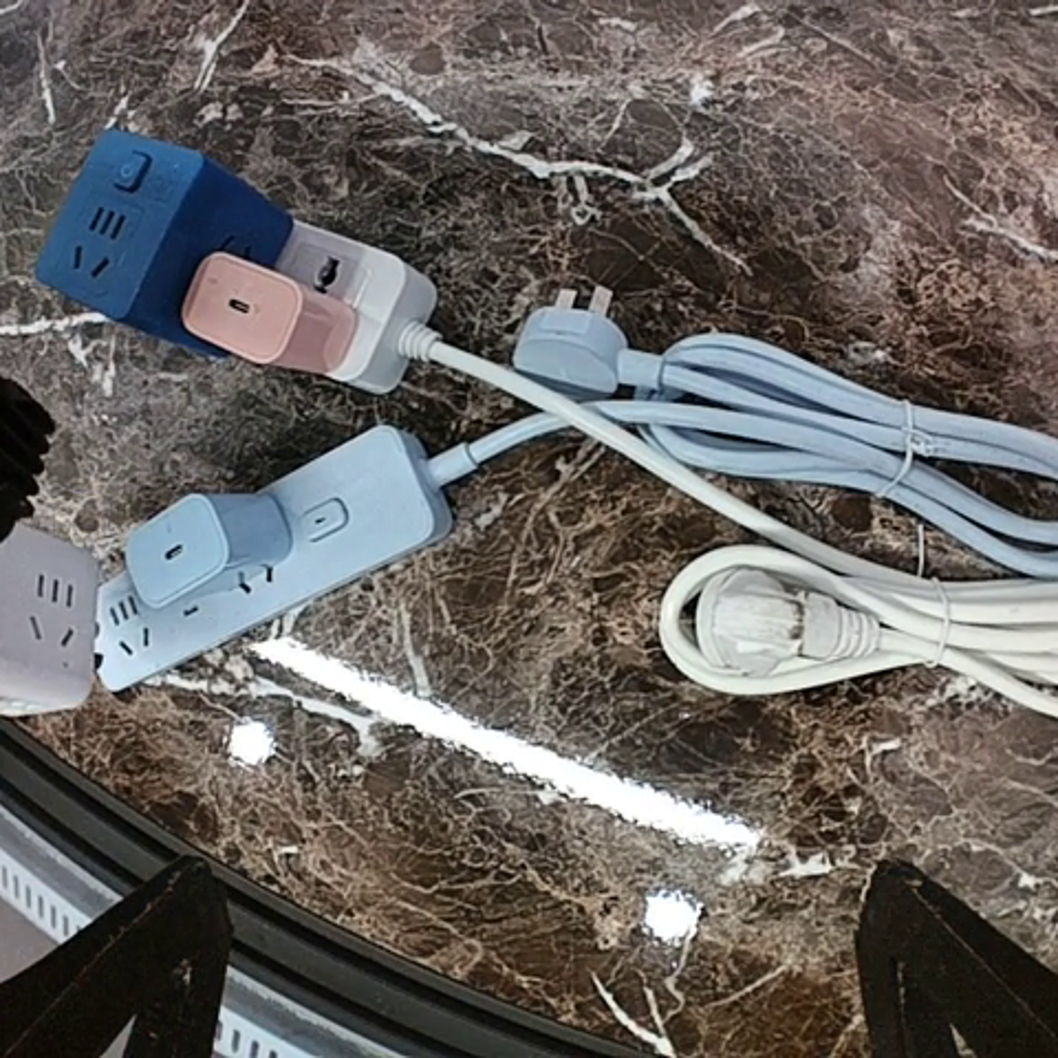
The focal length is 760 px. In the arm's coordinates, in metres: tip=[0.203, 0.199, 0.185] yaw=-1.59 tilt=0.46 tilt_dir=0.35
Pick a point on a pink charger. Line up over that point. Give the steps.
Pink charger: at (267, 309)
Spot straight below the gripper: (634, 665)
Gap right in the image ≈ -0.102 m
Gap up in the image ≈ 0.117 m
Image right, in the arm's axes = (cos(yaw), sin(yaw)) = (cos(-1.59), sin(-1.59)) = (-0.019, -1.000)
Image up, in the arm's axes = (-sin(yaw), cos(yaw)) = (1.000, -0.019)
Move = gap right × image right + gap up × image up = -0.102 × (-0.019, -1.000) + 0.117 × (1.000, -0.019) = (0.119, 0.100) m
Target = tip + move = (0.203, 0.199) + (0.119, 0.100) = (0.322, 0.299) m
Length of the move = √(0.119² + 0.100²) = 0.155 m
Already lined up (within 0.02 m)? 0.155 ≥ 0.02, so no
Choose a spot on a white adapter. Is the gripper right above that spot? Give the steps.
White adapter: at (366, 298)
Spot straight below the gripper: (634, 665)
Gap right in the image ≈ -0.089 m
Gap up in the image ≈ 0.130 m
Image right, in the arm's axes = (cos(yaw), sin(yaw)) = (cos(-1.59), sin(-1.59)) = (-0.019, -1.000)
Image up, in the arm's axes = (-sin(yaw), cos(yaw)) = (1.000, -0.019)
Move = gap right × image right + gap up × image up = -0.089 × (-0.019, -1.000) + 0.130 × (1.000, -0.019) = (0.132, 0.087) m
Target = tip + move = (0.203, 0.199) + (0.132, 0.087) = (0.335, 0.286) m
Length of the move = √(0.132² + 0.087²) = 0.158 m
Lined up (within 0.02 m)? 0.158 ≥ 0.02, so no
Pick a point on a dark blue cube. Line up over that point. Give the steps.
Dark blue cube: at (155, 230)
Spot straight below the gripper: (634, 665)
Gap right in the image ≈ -0.136 m
Gap up in the image ≈ 0.143 m
Image right, in the arm's axes = (cos(yaw), sin(yaw)) = (cos(-1.59), sin(-1.59)) = (-0.019, -1.000)
Image up, in the arm's axes = (-sin(yaw), cos(yaw)) = (1.000, -0.019)
Move = gap right × image right + gap up × image up = -0.136 × (-0.019, -1.000) + 0.143 × (1.000, -0.019) = (0.146, 0.133) m
Target = tip + move = (0.203, 0.199) + (0.146, 0.133) = (0.349, 0.332) m
Length of the move = √(0.146² + 0.133²) = 0.197 m
Already lined up (within 0.02 m)? 0.197 ≥ 0.02, so no
